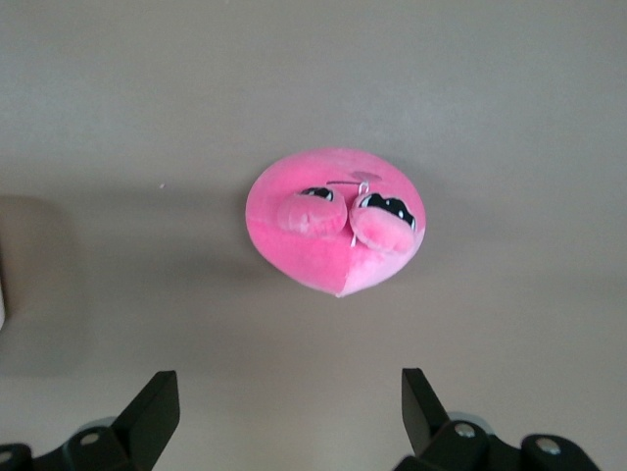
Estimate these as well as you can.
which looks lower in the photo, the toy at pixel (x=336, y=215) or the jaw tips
the jaw tips
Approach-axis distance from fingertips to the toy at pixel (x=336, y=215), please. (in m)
0.127
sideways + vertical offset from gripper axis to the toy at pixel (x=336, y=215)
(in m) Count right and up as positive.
(0.027, 0.062)
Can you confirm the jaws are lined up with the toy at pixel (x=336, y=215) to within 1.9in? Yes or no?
no
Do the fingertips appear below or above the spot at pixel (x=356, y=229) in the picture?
below
